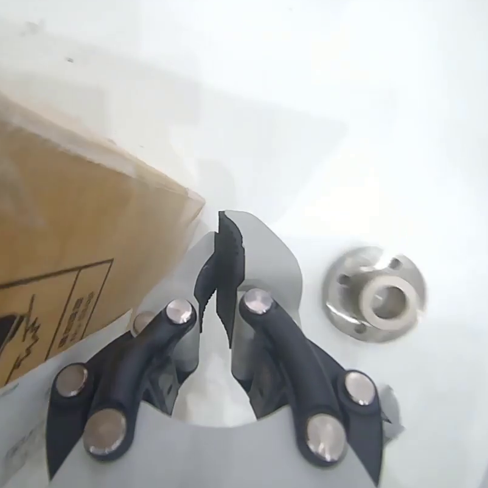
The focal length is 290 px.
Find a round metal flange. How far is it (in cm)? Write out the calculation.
Pixel: (372, 291)
Edge pixels: (325, 278), (422, 311)
Size in pixels = sqrt((422 - 325)^2 + (311 - 278)^2) = 102 px
True size ≈ 6.1 cm
Distance from the camera = focal length * true size / size in pixels = 290 * 6.1 / 102 = 17.3 cm
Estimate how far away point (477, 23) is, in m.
0.159
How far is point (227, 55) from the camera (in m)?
0.178
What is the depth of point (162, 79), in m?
0.182
